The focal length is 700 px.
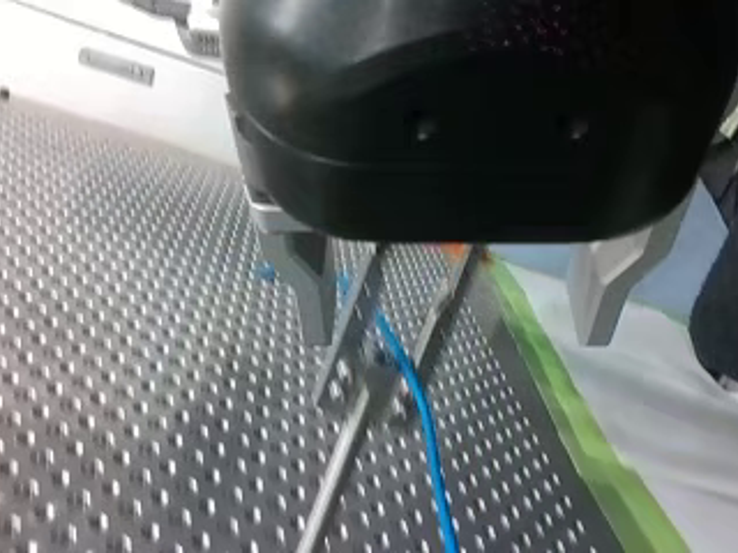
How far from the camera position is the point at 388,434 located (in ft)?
1.318

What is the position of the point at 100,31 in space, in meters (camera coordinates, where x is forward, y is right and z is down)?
(1.139, -0.421, -0.385)

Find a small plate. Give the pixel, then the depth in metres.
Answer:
(116, 65), 1.124 metres

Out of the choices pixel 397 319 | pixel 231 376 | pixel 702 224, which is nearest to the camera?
pixel 231 376

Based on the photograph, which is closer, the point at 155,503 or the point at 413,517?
the point at 155,503

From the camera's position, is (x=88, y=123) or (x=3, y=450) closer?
(x=3, y=450)

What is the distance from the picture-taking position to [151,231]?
22.12 inches

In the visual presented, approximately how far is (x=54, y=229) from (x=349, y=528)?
319 millimetres

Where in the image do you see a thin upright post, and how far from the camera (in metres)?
(351, 438), 0.213 metres

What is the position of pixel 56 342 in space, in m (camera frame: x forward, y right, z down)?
(0.381, -0.165, 0.035)

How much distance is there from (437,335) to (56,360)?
0.242m

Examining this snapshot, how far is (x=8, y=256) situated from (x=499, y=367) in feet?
1.147

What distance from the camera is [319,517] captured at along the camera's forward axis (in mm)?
222

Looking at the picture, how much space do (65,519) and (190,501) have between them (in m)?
0.050

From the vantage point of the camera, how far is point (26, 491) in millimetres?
280

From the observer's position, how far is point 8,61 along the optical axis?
1.069m

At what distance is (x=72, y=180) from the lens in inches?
23.81

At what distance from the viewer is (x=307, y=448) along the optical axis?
0.366m

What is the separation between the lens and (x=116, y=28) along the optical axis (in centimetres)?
115.6
